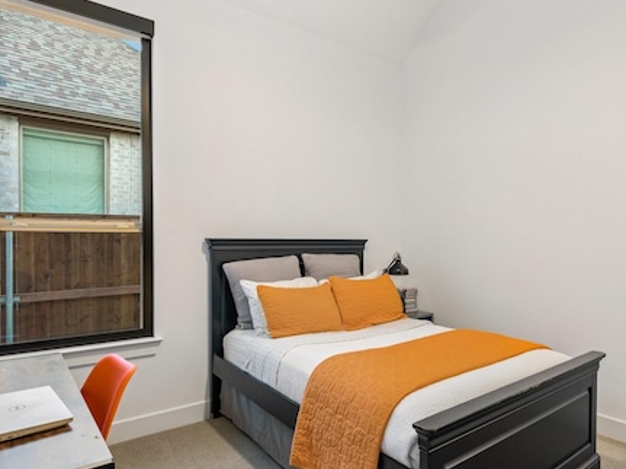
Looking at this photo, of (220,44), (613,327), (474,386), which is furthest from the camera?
(220,44)

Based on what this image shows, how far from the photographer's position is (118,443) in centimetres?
285

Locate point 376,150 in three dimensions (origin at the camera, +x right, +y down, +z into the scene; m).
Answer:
(0.59, -0.77, 4.06)

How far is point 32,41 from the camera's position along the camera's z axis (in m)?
2.80

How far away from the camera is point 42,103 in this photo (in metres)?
2.88

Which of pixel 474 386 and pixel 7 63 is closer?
pixel 474 386

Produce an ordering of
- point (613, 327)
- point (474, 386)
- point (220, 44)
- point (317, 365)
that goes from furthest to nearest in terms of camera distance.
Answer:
point (220, 44), point (613, 327), point (317, 365), point (474, 386)

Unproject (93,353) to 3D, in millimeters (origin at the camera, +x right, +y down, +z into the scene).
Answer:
(-1290, 706, 2787)

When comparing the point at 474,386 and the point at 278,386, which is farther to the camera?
the point at 278,386

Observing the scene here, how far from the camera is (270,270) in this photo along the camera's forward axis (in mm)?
3201

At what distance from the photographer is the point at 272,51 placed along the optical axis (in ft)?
11.3

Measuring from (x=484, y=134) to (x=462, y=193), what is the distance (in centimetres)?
50

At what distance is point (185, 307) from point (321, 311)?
3.09 ft

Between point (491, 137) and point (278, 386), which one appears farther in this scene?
point (491, 137)

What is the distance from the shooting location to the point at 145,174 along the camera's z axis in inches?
117

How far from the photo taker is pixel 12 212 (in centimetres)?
278

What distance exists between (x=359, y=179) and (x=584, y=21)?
200cm

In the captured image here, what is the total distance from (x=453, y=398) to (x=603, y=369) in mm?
1654

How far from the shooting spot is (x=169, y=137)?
3008 millimetres

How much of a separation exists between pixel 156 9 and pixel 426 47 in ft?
7.41

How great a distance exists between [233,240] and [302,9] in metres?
1.84

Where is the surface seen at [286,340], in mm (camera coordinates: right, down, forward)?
(-142, 612, 2623)

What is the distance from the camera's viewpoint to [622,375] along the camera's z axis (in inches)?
105
